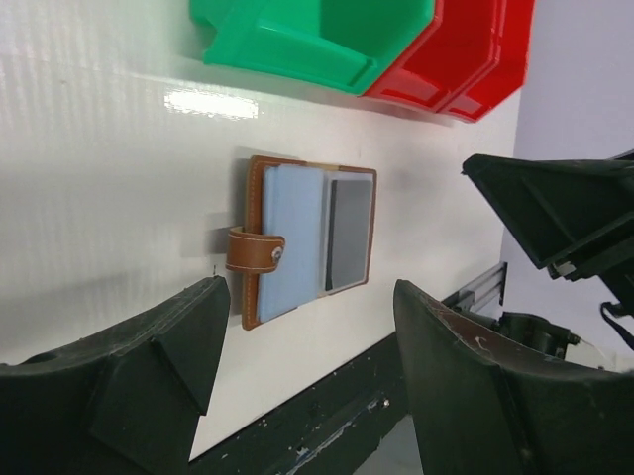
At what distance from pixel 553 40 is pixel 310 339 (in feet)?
2.35

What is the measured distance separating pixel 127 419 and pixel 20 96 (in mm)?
134

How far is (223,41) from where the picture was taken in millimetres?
165

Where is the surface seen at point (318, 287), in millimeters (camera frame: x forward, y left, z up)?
(291, 2, -35)

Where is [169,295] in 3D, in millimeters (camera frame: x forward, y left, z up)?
(204, 80, -29)

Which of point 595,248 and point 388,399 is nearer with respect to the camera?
point 595,248

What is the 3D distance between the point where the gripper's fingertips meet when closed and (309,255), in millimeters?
123

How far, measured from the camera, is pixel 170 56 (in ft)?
0.61

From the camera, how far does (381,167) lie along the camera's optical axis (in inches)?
13.93

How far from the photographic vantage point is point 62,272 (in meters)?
0.16

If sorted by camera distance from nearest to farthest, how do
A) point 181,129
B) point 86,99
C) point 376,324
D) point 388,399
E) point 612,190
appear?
point 86,99
point 181,129
point 612,190
point 376,324
point 388,399

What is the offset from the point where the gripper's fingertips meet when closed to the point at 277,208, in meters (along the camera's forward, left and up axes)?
(0.083, 0.021, 0.036)

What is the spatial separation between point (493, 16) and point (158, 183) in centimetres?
28.5

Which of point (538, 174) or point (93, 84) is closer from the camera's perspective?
point (93, 84)

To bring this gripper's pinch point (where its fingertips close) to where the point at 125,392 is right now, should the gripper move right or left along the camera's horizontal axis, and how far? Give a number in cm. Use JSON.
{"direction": "left", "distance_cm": 3.3}

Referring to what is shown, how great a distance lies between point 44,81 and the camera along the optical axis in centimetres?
14.7

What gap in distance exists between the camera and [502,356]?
7.5 centimetres

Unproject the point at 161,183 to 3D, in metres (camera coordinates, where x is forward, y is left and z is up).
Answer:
(0.191, 0.079, 0.029)

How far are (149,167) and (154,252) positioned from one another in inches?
1.66

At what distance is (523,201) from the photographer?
0.781 ft

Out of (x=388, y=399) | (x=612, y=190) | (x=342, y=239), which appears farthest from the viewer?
(x=388, y=399)

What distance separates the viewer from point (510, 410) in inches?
2.17

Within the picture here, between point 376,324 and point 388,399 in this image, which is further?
point 388,399

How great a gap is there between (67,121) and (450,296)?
1.683 feet

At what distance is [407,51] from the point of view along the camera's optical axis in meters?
0.23

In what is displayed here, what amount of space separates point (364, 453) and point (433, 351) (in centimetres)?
38.0

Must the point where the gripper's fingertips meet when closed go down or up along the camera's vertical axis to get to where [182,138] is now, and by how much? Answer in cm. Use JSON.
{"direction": "up", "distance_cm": 6.9}
